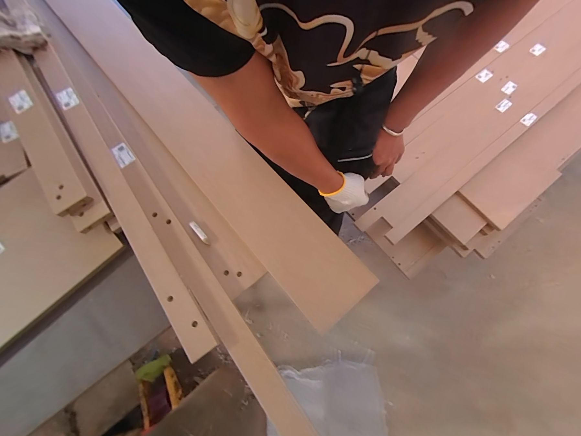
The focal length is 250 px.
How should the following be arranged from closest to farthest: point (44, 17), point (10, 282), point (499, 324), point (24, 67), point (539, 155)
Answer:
point (10, 282), point (24, 67), point (44, 17), point (539, 155), point (499, 324)

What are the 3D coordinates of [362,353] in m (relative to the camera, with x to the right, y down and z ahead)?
(0.300, 0.560, 1.041)

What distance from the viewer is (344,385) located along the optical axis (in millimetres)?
999

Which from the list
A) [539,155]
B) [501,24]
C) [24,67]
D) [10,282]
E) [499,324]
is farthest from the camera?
[499,324]

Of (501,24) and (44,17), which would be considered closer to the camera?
(501,24)

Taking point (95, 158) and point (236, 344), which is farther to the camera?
point (95, 158)

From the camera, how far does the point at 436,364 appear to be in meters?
1.05

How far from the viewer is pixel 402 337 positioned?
3.499ft

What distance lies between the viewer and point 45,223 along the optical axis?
55.5 cm

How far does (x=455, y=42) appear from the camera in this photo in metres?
0.39

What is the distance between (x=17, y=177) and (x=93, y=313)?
37.3cm

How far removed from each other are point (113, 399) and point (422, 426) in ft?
3.95

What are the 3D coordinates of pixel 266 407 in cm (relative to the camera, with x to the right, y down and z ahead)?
(-4.3, 33.4, 44.3)

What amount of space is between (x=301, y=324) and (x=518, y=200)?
918 mm

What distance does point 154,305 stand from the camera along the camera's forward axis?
51.7cm

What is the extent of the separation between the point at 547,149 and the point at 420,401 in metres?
1.05

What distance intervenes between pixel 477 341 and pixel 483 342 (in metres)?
0.02

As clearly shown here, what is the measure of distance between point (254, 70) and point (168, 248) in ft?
1.23

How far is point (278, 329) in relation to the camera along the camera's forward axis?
1089 millimetres

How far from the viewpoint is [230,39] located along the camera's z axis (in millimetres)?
306

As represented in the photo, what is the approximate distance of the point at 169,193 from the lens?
556 mm

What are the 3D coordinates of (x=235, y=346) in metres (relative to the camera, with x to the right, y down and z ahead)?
(-0.100, 0.233, 0.455)

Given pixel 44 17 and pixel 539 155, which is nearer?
pixel 44 17
